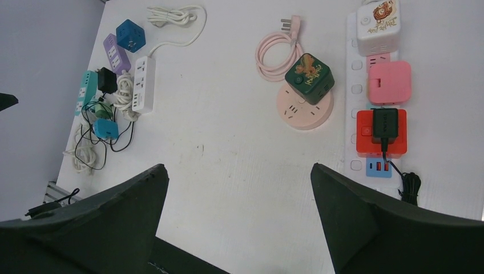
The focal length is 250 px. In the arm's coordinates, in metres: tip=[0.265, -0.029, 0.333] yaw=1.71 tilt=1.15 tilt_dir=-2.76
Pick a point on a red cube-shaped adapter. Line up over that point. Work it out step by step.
Red cube-shaped adapter: pixel (365, 137)
Spot straight below the gripper: (329, 183)
Gap right in the image ~ 0.064 m
Gap up in the image ~ 0.056 m
Image right, in the arm's axes = (cos(yaw), sin(yaw)) = (cos(1.71), sin(1.71)) = (-0.139, 0.990)
Image up, in the arm's axes = (-sin(yaw), cos(yaw)) = (-0.990, -0.139)
Move = gap right * image right + gap up * image up = 0.064 * (-0.139, 0.990) + 0.056 * (-0.990, -0.139) = (-0.064, 0.056) m
New position = tip + move = (0.265, -0.029) + (-0.064, 0.056) = (0.201, 0.027) m
Length of the move = sqrt((-0.064)**2 + 0.056**2) = 0.085 m
Lined up before moving (within 0.02 m)? 0.085 >= 0.02, so no
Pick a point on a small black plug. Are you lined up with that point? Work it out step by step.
Small black plug: pixel (386, 125)
Spot straight below the gripper: (329, 183)
Gap right in the image ~ 0.088 m
Gap up in the image ~ 0.058 m
Image right, in the arm's axes = (cos(yaw), sin(yaw)) = (cos(1.71), sin(1.71)) = (-0.139, 0.990)
Image up, in the arm's axes = (-sin(yaw), cos(yaw)) = (-0.990, -0.139)
Move = gap right * image right + gap up * image up = 0.088 * (-0.139, 0.990) + 0.058 * (-0.990, -0.139) = (-0.070, 0.079) m
New position = tip + move = (0.265, -0.029) + (-0.070, 0.079) = (0.195, 0.050) m
Length of the move = sqrt((-0.070)**2 + 0.079**2) = 0.106 m
Lined up (within 0.02 m)? 0.106 >= 0.02, so no
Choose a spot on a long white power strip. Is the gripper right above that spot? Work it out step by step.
Long white power strip: pixel (355, 65)
Spot straight below the gripper: (329, 183)
Gap right in the image ~ 0.059 m
Gap up in the image ~ 0.190 m
Image right, in the arm's axes = (cos(yaw), sin(yaw)) = (cos(1.71), sin(1.71)) = (-0.139, 0.990)
Image up, in the arm's axes = (-sin(yaw), cos(yaw)) = (-0.990, -0.139)
Move = gap right * image right + gap up * image up = 0.059 * (-0.139, 0.990) + 0.190 * (-0.990, -0.139) = (-0.196, 0.032) m
New position = tip + move = (0.265, -0.029) + (-0.196, 0.032) = (0.069, 0.003) m
Length of the move = sqrt((-0.196)**2 + 0.032**2) = 0.199 m
Lined up (within 0.02 m)? 0.199 >= 0.02, so no
